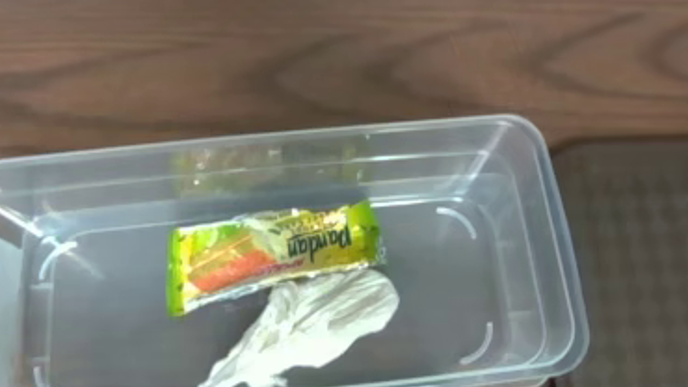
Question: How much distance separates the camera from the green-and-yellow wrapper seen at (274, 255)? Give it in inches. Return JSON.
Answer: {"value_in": 14.5}

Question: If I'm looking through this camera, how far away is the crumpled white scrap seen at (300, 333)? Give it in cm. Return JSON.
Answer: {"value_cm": 34.5}

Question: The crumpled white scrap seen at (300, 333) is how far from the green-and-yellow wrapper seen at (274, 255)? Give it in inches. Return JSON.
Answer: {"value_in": 2.0}

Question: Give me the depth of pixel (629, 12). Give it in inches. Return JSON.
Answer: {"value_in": 18.5}

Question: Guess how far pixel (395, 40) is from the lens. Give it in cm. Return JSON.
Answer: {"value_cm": 45.9}

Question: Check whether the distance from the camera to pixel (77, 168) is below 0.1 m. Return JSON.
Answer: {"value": false}

